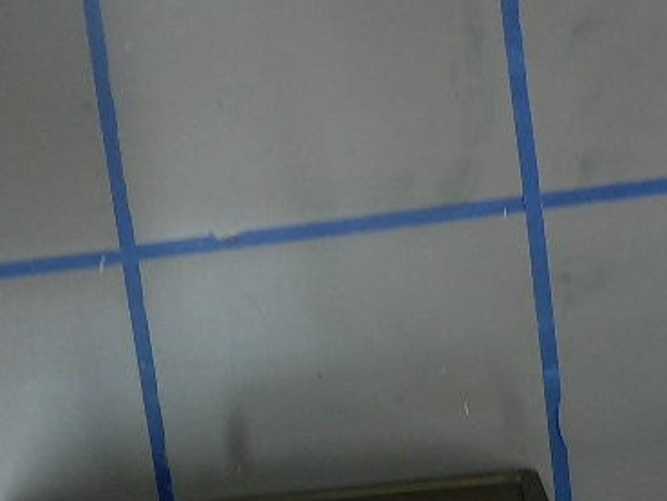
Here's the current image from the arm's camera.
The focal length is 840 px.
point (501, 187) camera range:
0.479 m
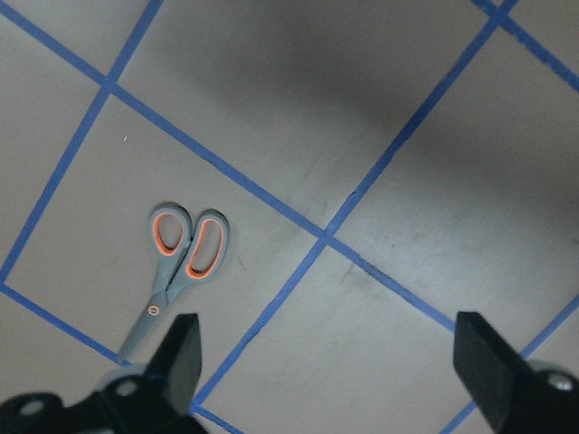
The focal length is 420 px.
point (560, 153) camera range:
0.372 m
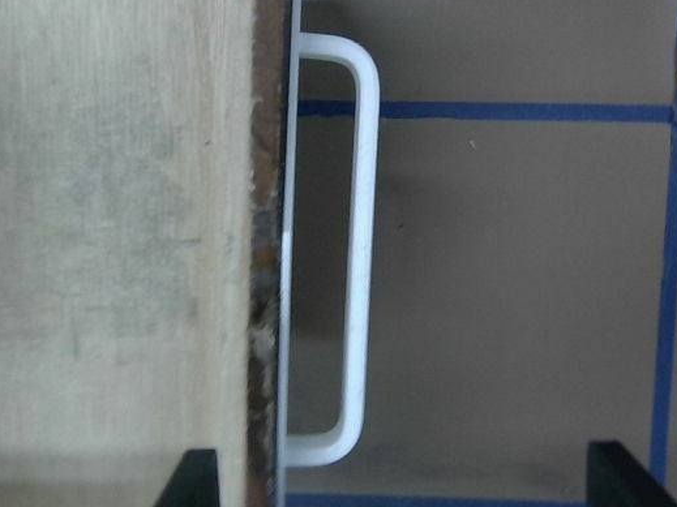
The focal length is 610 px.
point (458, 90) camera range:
0.334 m
